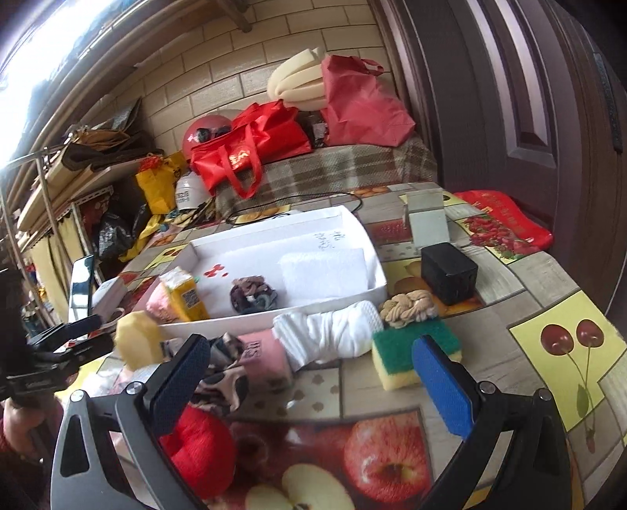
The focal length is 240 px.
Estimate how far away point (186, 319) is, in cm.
22.0
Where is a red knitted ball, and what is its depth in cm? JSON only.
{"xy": [201, 445], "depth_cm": 9.8}
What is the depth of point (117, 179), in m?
0.867
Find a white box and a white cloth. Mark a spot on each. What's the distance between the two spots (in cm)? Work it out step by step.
White box: pixel (249, 250), depth ≈ 41.9 cm
White cloth: pixel (327, 337), depth ≈ 17.8 cm
Difference in the image plane ≈ 14.6 cm
Depth difference = 41.9 - 17.8 = 24.1 cm
Total distance = √(difference in the image plane² + depth difference²) = √(14.6² + 24.1²) = 28.2 cm
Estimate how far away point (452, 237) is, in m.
0.315
